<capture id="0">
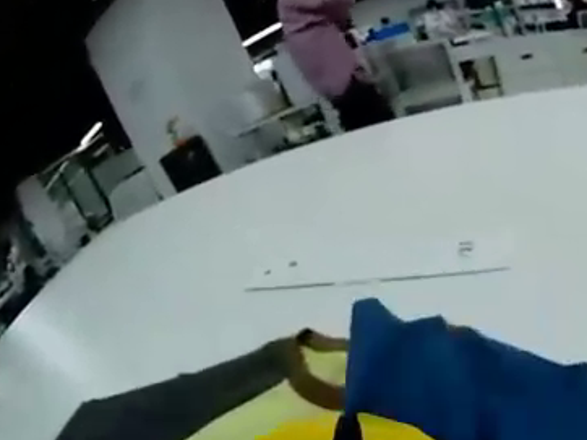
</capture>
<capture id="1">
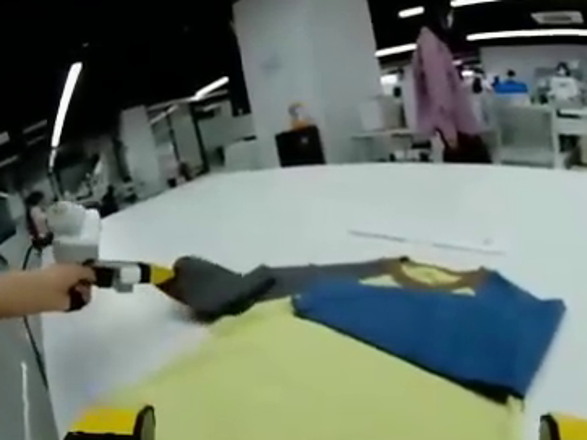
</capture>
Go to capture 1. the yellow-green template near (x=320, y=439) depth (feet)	0.7
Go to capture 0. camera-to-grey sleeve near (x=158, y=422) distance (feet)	0.9
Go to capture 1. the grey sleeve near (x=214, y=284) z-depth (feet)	1.6
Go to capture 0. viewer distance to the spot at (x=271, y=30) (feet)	16.5
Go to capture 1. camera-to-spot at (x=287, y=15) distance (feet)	9.6
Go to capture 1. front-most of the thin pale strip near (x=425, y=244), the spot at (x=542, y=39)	thin pale strip near (x=425, y=244)
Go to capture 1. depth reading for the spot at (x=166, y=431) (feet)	0.8
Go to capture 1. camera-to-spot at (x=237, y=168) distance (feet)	7.0
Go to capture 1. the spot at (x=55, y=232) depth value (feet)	1.2
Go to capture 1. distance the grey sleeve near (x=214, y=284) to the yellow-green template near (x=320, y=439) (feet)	1.0
